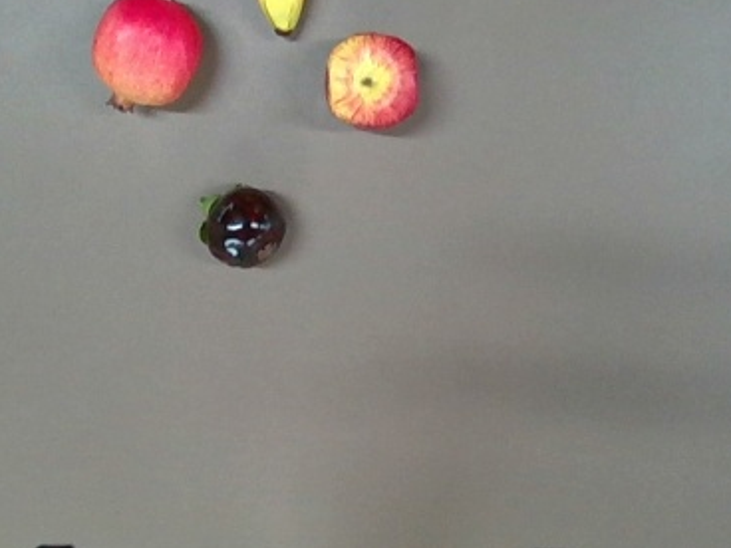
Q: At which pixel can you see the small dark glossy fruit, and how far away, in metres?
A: <243, 225>, 0.564 meters
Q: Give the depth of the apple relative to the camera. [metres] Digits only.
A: 0.528
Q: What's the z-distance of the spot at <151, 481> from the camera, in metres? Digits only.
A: 0.663
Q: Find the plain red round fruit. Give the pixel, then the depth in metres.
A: <149, 46>, 0.526 meters
